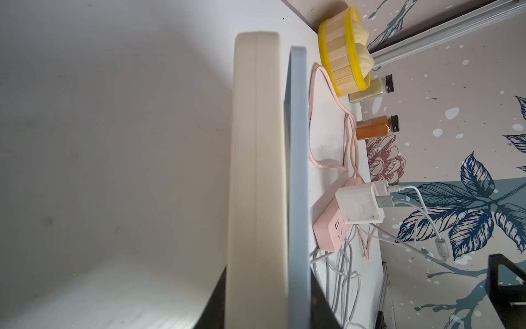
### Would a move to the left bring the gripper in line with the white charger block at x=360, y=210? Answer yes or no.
no

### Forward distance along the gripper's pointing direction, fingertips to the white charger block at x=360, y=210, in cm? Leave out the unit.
16.3

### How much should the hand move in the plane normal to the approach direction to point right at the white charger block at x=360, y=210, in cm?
right: 15.5; down: 10.8

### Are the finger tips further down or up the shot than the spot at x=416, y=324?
up

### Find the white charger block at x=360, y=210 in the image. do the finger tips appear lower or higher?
lower

